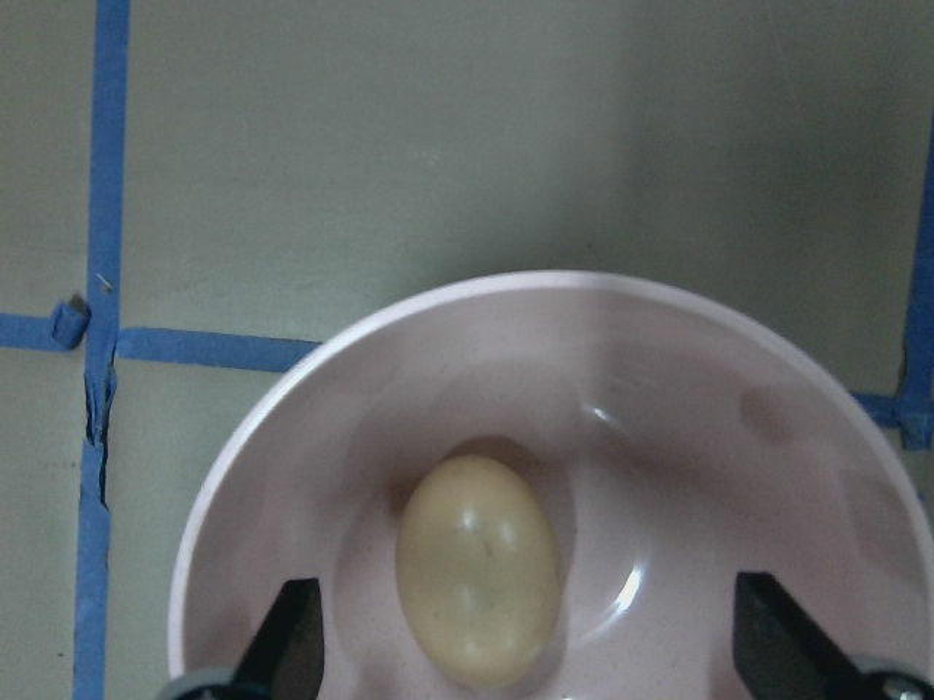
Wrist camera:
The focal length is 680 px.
Input: What is the current distance between the fingertips and the egg at pixel (477, 565)?
Output: 1.3 centimetres
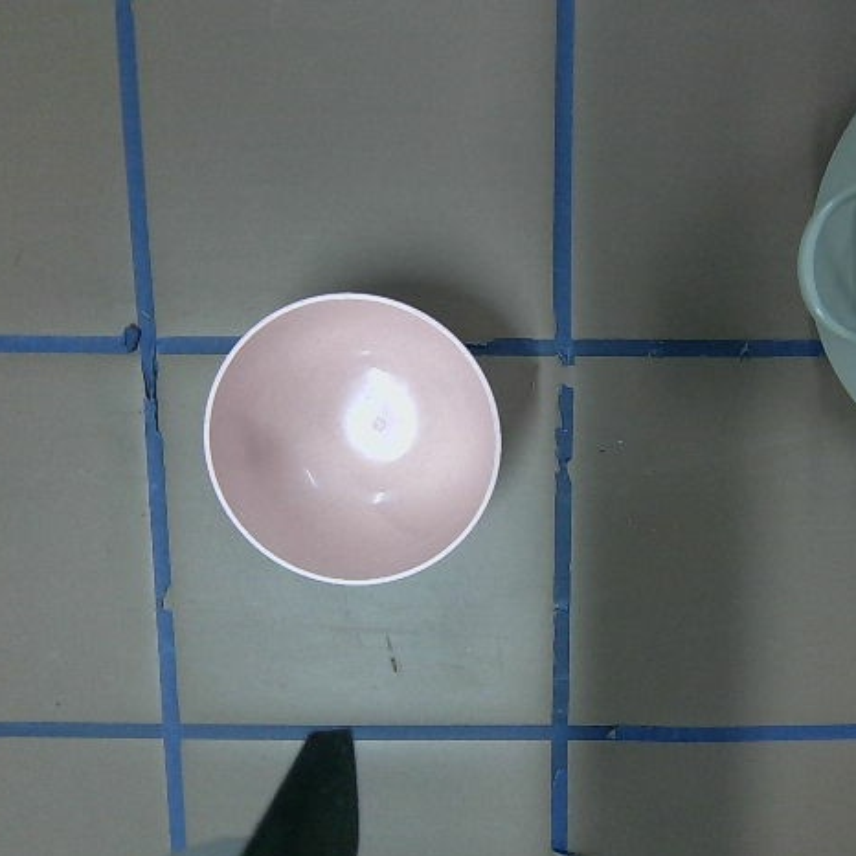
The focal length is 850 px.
Input: What is the current distance between the fingertips and the pink bowl at pixel (351, 430)?
Output: 35.7 centimetres
